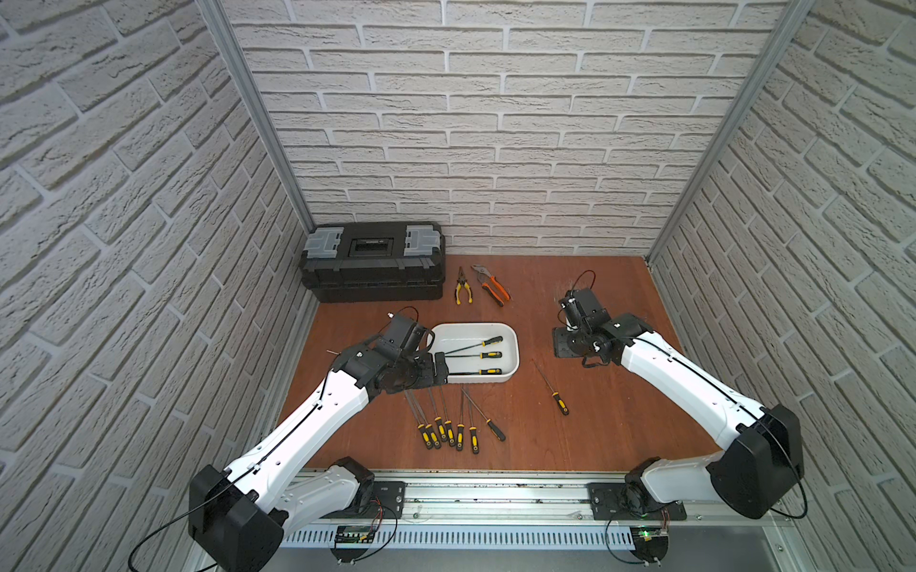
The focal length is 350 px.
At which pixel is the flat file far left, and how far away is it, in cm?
(423, 429), 85.0 cm
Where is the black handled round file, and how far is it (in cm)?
(499, 434), 84.0 cm
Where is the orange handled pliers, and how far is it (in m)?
(485, 278), 1.160 m
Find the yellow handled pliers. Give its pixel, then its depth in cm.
(461, 281), 114.4 cm
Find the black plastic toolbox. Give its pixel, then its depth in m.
(404, 260), 0.979 m
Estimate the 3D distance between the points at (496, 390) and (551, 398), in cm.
14.5
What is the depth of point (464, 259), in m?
1.251
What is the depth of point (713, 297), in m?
0.963
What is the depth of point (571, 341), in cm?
71.9
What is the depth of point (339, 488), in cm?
59.8
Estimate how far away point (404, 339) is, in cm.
59.2
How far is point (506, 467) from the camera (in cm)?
80.9
